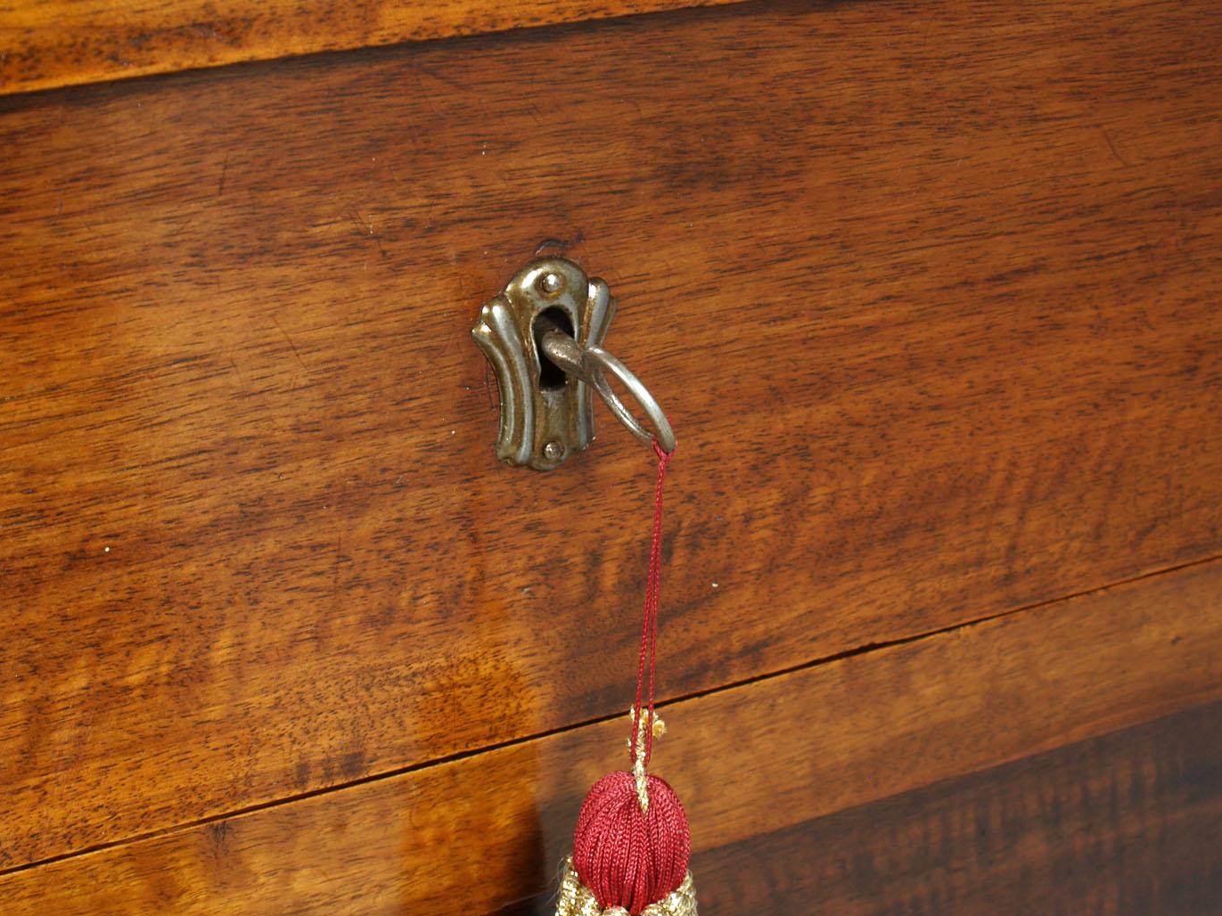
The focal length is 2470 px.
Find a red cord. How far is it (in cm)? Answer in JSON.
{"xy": [650, 624], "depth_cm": 48.2}
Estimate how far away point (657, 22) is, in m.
0.452
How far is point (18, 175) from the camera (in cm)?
42.2
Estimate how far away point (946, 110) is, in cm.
48.2
